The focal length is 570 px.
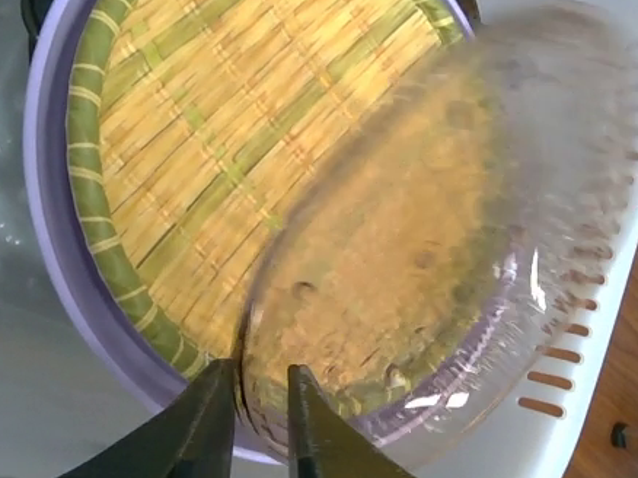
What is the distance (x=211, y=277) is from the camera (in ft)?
0.585

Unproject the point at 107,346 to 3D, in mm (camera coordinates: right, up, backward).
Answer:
(-58, -29, -150)

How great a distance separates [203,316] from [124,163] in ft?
0.167

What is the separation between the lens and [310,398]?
0.113 meters

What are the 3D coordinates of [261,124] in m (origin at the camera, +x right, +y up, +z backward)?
(-0.020, 0.039, -0.198)

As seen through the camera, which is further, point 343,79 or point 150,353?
point 343,79

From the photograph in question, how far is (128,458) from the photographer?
81 millimetres

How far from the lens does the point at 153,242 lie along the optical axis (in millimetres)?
165

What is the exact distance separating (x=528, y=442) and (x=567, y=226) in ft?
0.295

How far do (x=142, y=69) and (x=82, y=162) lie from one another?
36 mm

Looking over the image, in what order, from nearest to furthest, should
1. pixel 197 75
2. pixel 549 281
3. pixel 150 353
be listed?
pixel 150 353 < pixel 197 75 < pixel 549 281

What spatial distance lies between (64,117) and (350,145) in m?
0.103

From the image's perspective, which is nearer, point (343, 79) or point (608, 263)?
point (343, 79)

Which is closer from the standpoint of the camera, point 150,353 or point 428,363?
point 150,353

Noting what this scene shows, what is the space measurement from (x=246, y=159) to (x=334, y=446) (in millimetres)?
124

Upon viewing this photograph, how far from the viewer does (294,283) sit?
18.8 cm

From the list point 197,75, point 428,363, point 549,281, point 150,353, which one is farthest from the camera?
point 549,281

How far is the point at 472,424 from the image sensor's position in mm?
223

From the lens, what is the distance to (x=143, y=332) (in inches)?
6.10

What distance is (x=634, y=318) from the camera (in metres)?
0.545

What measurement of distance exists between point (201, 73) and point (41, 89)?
0.176 feet

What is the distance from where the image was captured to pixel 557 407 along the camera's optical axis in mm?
227

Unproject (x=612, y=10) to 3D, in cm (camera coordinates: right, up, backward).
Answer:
(14.0, 10.9, -28.5)
